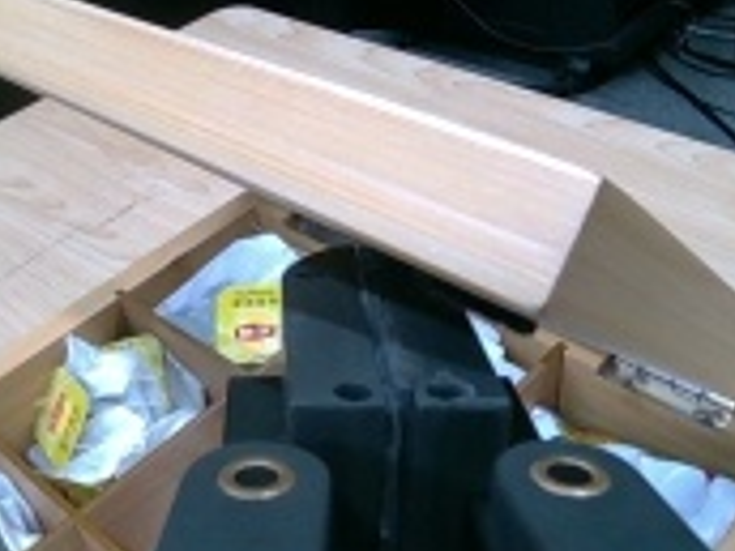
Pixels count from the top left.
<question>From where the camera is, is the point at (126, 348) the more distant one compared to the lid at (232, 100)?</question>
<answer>Yes</answer>
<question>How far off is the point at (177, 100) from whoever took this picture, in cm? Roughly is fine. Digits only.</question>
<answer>9</answer>
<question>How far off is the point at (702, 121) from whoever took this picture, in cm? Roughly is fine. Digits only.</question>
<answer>173</answer>
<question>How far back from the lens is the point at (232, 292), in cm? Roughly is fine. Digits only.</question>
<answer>34</answer>
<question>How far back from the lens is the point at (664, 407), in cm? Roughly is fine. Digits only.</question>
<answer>28</answer>
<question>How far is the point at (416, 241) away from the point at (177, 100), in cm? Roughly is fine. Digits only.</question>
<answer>3</answer>
